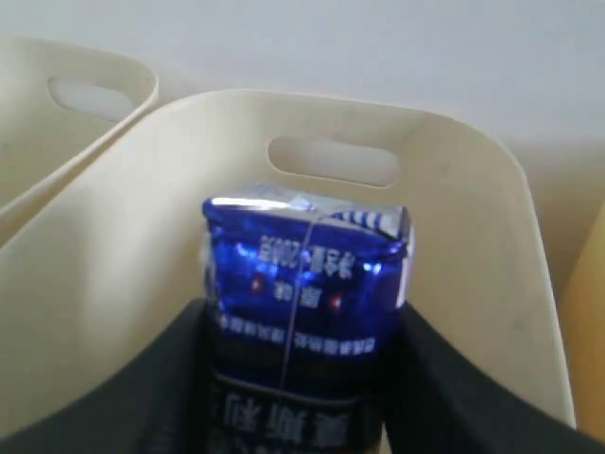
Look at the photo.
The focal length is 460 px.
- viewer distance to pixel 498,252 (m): 0.180
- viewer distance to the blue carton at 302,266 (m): 0.087
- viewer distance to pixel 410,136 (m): 0.242
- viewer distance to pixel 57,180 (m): 0.188
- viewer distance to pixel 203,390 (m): 0.076
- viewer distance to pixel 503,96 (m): 0.226
